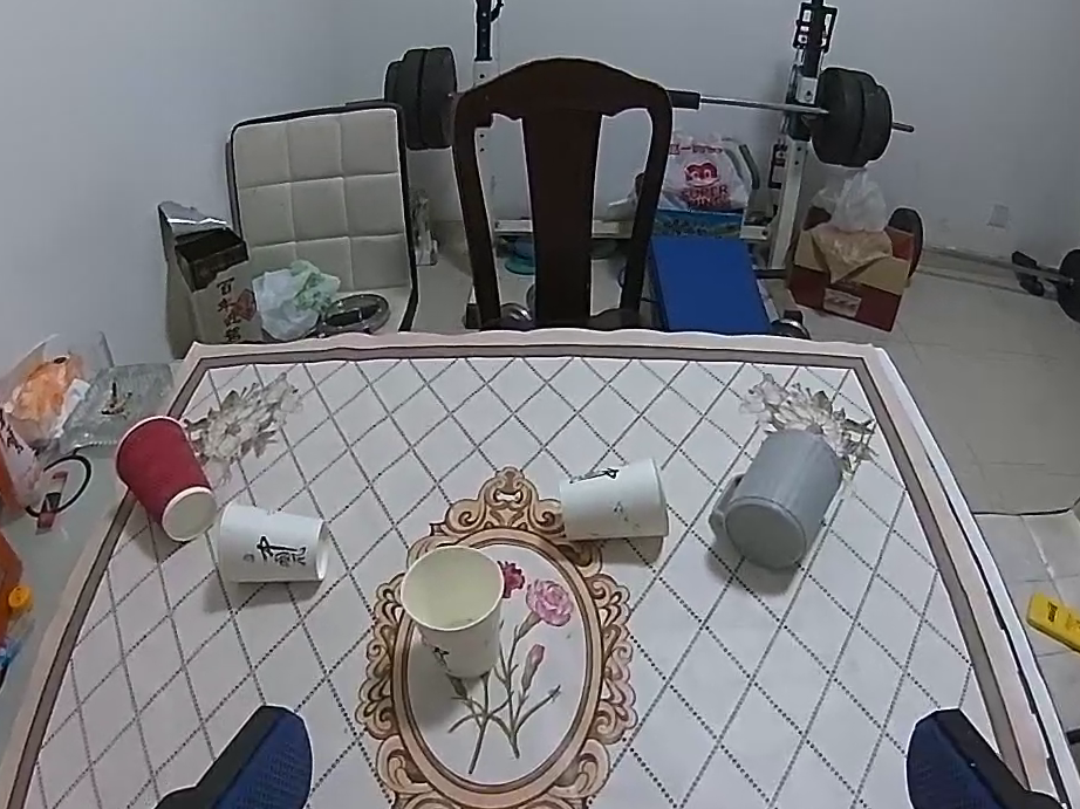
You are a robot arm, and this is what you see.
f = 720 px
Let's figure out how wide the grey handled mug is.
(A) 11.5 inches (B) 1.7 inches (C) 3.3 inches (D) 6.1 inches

(C)

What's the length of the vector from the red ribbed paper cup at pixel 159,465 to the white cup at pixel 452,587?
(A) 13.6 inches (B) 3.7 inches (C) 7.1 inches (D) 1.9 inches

(A)

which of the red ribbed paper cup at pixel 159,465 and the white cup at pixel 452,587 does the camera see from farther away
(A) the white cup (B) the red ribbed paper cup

(B)

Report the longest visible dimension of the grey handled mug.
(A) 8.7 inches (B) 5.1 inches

(B)

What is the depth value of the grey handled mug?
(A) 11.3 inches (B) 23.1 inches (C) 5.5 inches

(B)

